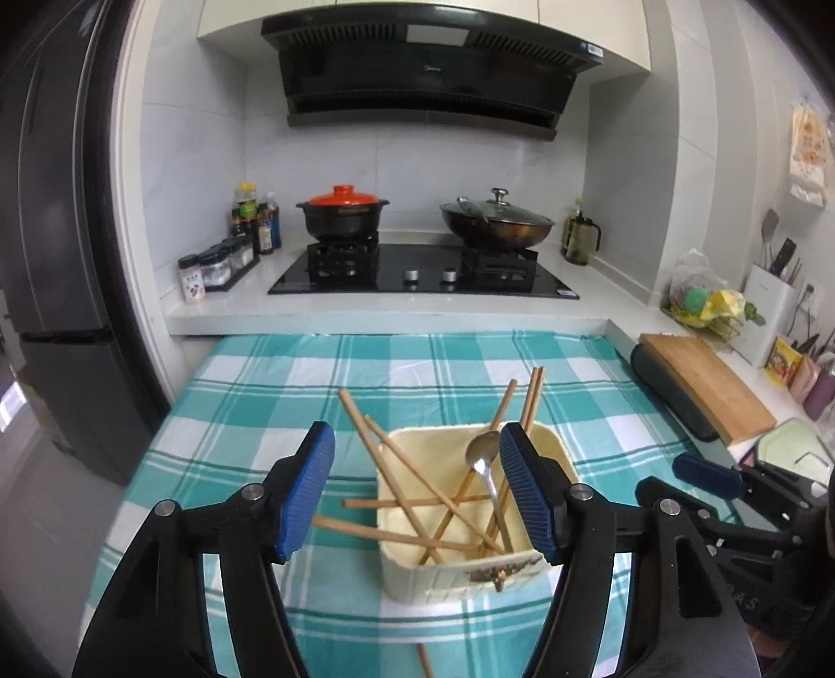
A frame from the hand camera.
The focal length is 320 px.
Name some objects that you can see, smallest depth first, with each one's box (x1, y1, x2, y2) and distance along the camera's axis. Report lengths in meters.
- wooden chopstick: [311, 514, 479, 552], 0.149 m
- metal spoon: [466, 430, 512, 553], 0.256 m
- cream plastic basket: [377, 423, 579, 604], 0.282 m
- wooden chopstick: [479, 367, 544, 558], 0.286 m
- seasoning jar: [178, 254, 206, 304], 0.583 m
- seasoning jar: [199, 246, 232, 288], 0.655 m
- black pot: [296, 200, 389, 242], 0.744 m
- black gas stove: [268, 237, 579, 299], 0.802 m
- seasoning jar: [237, 236, 254, 268], 0.819 m
- seasoning jar: [236, 182, 258, 221], 0.869 m

